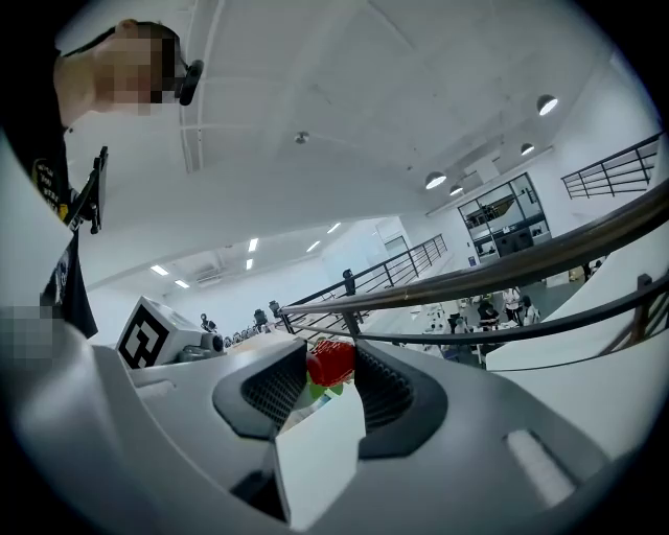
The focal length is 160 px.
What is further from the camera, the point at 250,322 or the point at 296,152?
the point at 250,322

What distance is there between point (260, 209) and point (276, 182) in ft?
2.041

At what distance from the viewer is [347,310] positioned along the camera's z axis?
859mm

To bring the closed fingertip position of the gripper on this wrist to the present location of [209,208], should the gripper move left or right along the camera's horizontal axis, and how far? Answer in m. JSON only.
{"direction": "left", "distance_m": 1.800}

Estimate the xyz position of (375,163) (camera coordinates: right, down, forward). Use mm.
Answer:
(1114, -2689, 3667)

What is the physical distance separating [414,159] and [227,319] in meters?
9.365

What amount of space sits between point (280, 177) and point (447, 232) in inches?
289.73

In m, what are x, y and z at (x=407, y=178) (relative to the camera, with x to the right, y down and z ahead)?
(2.446, -2.905, 4.580)

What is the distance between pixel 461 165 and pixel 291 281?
8.863 m

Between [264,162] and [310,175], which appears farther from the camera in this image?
[310,175]

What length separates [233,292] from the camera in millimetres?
6592

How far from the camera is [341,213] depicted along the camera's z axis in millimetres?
3227

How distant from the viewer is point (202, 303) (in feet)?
18.820

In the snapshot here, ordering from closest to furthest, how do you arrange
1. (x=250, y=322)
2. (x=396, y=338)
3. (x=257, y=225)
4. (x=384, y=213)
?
(x=396, y=338), (x=257, y=225), (x=384, y=213), (x=250, y=322)

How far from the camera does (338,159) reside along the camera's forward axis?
322.1cm

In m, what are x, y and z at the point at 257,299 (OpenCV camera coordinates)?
(-3.636, 1.631, 7.060)

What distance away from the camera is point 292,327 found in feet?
6.745

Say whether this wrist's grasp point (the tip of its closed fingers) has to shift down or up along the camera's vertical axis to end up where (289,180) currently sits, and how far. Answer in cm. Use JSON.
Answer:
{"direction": "up", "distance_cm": 162.6}

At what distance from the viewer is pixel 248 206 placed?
221.1cm

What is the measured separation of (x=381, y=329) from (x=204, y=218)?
358.0cm

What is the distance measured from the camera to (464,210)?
580.4cm

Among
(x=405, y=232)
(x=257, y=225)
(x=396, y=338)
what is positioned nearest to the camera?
(x=396, y=338)

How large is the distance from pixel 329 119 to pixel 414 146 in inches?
99.95

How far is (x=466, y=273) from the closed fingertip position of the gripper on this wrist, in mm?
470

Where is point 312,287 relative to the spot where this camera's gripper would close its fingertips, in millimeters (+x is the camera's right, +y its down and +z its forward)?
(-1117, 1124, 8039)

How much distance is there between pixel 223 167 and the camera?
2.020 metres

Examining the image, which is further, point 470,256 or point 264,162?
point 470,256
